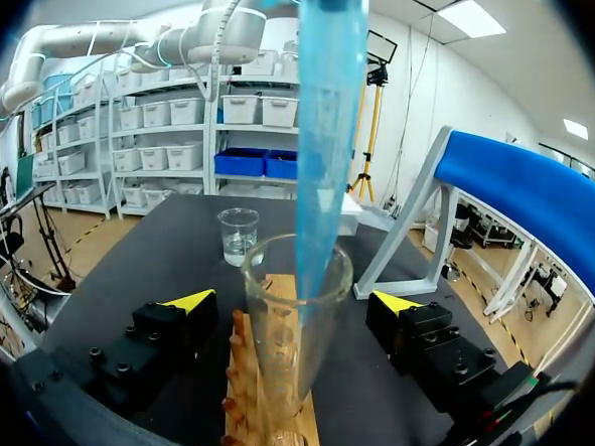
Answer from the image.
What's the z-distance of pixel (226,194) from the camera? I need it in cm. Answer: 191.6 cm
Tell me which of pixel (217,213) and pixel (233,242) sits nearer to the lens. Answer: pixel (233,242)
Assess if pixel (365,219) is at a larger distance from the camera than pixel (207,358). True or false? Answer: true
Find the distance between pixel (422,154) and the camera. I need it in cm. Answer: 226.5 cm
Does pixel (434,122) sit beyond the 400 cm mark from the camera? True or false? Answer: false
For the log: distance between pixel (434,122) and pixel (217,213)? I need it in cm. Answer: 279.8 cm
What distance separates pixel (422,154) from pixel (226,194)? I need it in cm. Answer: 236.7 cm
